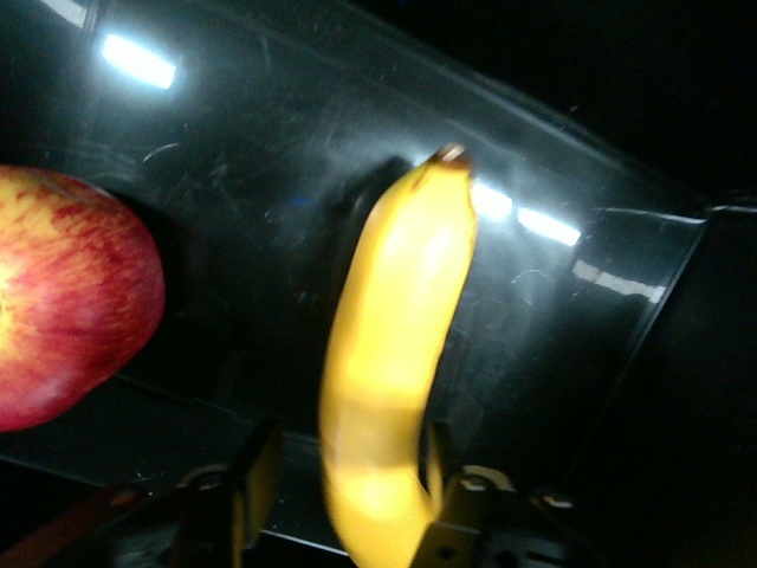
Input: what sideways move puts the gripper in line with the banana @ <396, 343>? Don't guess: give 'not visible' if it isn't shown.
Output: 15 mm right
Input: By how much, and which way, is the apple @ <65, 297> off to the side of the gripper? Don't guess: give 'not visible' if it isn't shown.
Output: 70 mm left
